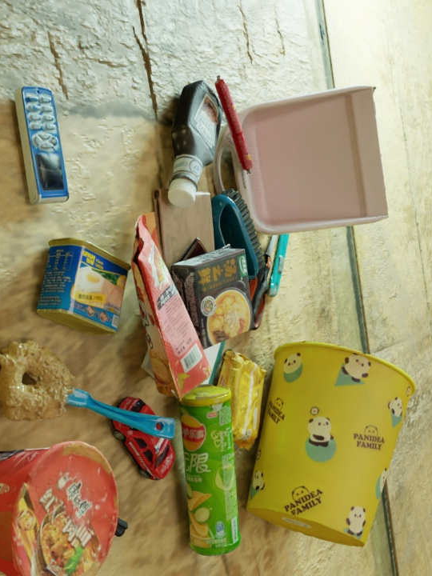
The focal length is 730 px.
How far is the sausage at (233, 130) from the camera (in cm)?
106.7
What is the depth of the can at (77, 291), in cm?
81.7
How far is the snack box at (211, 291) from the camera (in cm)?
98.5
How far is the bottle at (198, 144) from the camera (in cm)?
100.7
